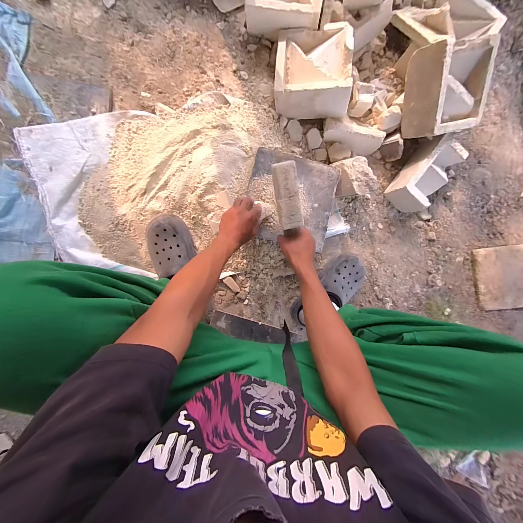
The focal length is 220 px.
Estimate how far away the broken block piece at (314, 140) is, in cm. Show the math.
Endpoints: (311, 128), (316, 148)
Physical size ~ 6.5 cm
Size in the image = sqrt((316 - 311)**2 + (148 - 128)**2) = 21 px
Depth = focal length * physical size / size in the image = 220 * 6.5 / 21 = 68.1 cm
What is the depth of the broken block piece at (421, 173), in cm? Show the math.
Endpoints: (454, 135), (396, 208)
Physical size ~ 28.6 cm
Size in the image = sqrt((454 - 396)**2 + (208 - 135)**2) = 93 px
Depth = focal length * physical size / size in the image = 220 * 28.6 / 93 = 67.7 cm
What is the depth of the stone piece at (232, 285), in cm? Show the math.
Endpoints: (225, 277), (239, 292)
Physical size ~ 6.3 cm
Size in the image = sqrt((239 - 225)**2 + (292 - 277)**2) = 21 px
Depth = focal length * physical size / size in the image = 220 * 6.3 / 21 = 66.0 cm
